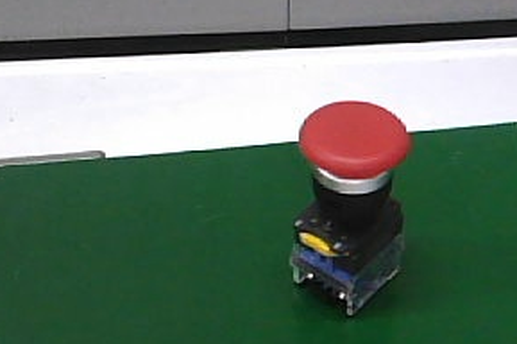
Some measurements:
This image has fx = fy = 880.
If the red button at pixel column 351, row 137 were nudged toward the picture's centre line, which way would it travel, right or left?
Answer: Left.
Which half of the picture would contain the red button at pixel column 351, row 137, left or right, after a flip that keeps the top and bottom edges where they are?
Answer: Left.
